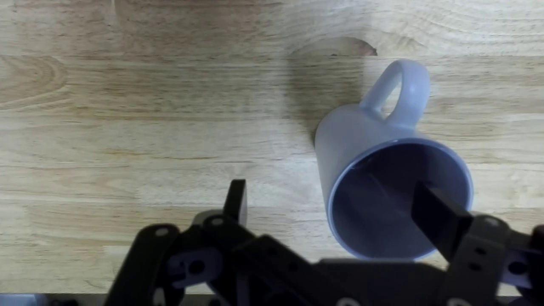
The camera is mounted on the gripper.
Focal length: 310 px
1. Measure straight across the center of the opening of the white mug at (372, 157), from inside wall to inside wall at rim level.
7.8 centimetres.
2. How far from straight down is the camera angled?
21 degrees.
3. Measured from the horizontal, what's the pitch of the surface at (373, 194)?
88 degrees.
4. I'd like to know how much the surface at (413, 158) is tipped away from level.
87 degrees.
